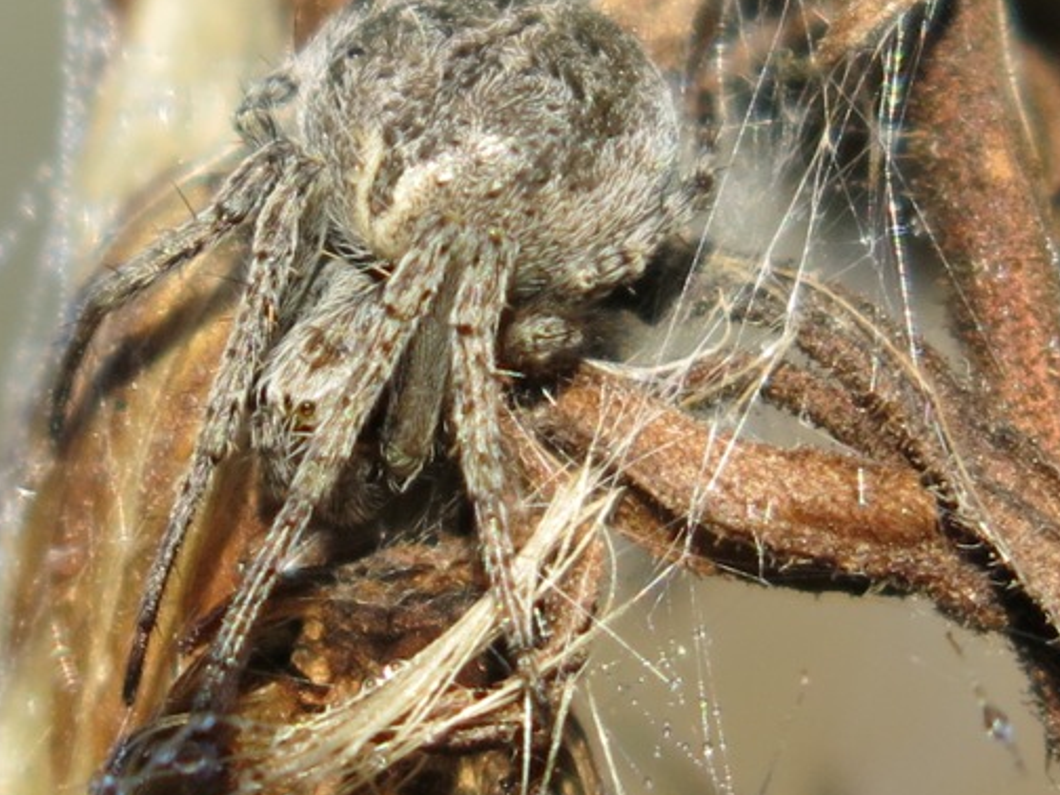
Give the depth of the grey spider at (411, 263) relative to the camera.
0.035 m

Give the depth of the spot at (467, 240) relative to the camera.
0.035 m

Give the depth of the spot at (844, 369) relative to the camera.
0.034 m

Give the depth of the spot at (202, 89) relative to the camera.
0.046 m

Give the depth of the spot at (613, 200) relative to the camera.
0.035 m

